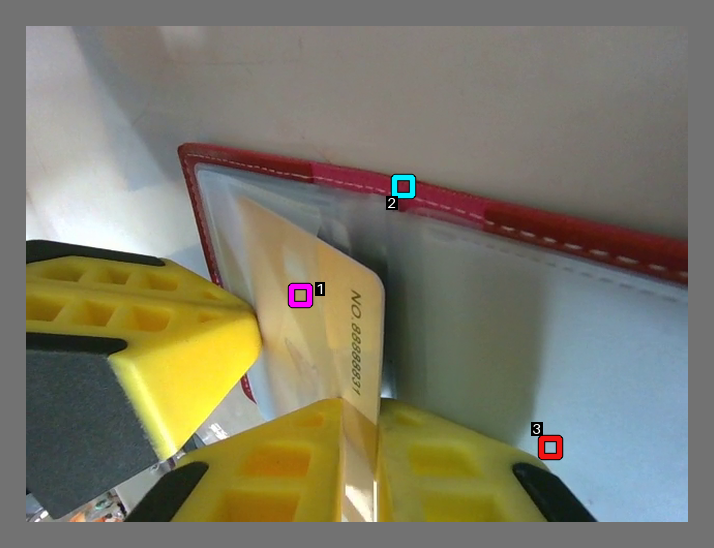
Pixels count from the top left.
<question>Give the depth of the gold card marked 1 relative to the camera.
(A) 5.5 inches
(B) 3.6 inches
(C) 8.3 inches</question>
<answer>B</answer>
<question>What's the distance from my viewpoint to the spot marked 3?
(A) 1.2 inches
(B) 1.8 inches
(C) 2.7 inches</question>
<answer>C</answer>
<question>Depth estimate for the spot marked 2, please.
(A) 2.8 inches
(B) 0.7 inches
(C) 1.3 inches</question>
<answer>A</answer>
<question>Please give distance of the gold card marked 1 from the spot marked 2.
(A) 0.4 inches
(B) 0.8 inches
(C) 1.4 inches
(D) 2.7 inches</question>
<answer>C</answer>
